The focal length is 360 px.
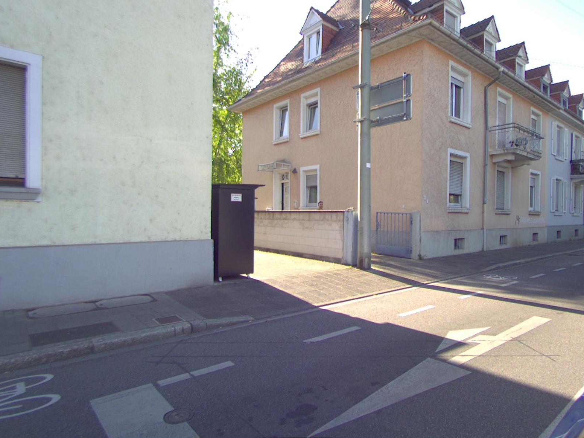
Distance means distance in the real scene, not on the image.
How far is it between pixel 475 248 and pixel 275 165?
9.21 meters

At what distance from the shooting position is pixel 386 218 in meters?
13.2

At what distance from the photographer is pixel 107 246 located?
6.07 m

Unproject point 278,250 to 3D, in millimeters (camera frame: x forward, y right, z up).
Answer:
(12538, -451, -1065)

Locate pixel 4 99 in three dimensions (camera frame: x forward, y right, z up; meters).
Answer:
(5.38, -4.18, 1.68)

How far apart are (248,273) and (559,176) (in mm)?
21691

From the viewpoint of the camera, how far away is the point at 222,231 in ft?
24.4

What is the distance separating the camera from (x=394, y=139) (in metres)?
12.8

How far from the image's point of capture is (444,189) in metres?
12.9

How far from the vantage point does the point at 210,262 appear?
23.7ft

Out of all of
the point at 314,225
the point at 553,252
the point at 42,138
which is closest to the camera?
the point at 42,138

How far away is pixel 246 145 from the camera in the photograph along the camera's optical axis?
68.0 feet

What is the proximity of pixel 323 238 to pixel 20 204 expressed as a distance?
24.0 feet

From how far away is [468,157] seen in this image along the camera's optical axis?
14.0 m

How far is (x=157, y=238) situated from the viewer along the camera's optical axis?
6630 millimetres

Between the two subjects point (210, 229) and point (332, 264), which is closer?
point (210, 229)

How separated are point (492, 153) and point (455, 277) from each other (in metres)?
8.64

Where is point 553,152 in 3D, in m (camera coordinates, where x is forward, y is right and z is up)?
(20.29, 14.95, 3.69)

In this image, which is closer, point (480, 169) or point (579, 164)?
point (480, 169)

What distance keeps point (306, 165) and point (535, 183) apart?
42.3 ft

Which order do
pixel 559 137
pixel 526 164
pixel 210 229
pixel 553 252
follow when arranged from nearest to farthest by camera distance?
pixel 210 229 < pixel 553 252 < pixel 526 164 < pixel 559 137

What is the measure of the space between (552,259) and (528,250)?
5.57 feet

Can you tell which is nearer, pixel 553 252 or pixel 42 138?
pixel 42 138
